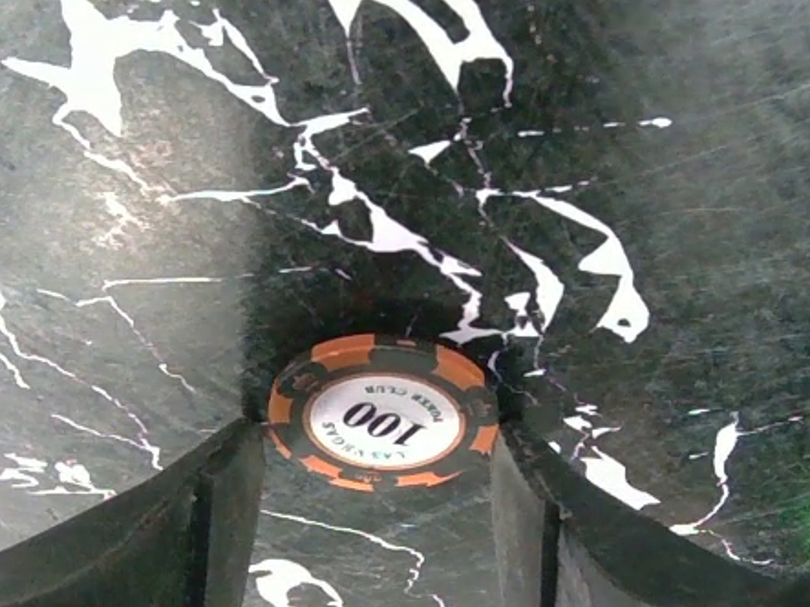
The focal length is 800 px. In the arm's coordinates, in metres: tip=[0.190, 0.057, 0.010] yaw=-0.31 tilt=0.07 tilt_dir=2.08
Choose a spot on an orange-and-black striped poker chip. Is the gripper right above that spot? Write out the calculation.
Orange-and-black striped poker chip: pixel (381, 408)
Spot straight below the gripper: (371, 436)
Gap right in the image ≈ 0.003 m
Gap up in the image ≈ 0.016 m
Image right, in the arm's axes = (cos(yaw), sin(yaw)) = (cos(-0.31), sin(-0.31)) = (0.952, -0.305)
Image up, in the arm's axes = (-sin(yaw), cos(yaw)) = (0.305, 0.952)
Move = gap right × image right + gap up × image up = 0.003 × (0.952, -0.305) + 0.016 × (0.305, 0.952) = (0.008, 0.014) m
Target = tip + move = (0.190, 0.057) + (0.008, 0.014) = (0.198, 0.071) m
Length of the move = √(0.008² + 0.014²) = 0.016 m
Lined up (within 0.02 m)? 0.016 < 0.02, so yes
